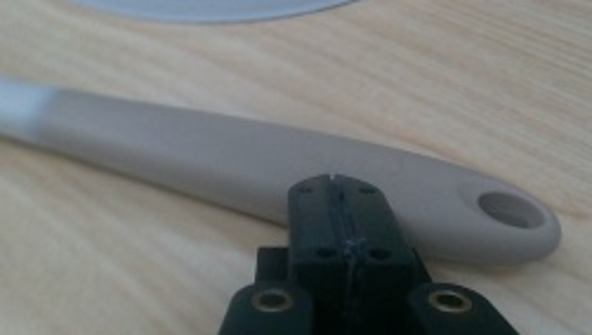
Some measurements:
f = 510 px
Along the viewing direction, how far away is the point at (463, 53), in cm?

15.8 cm.

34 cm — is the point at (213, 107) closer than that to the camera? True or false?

True.

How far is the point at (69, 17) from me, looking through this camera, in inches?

6.7 in.

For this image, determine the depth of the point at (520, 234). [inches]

4.2 in.

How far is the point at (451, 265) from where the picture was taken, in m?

0.117 m.

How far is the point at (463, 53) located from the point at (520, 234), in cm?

7.1 cm.

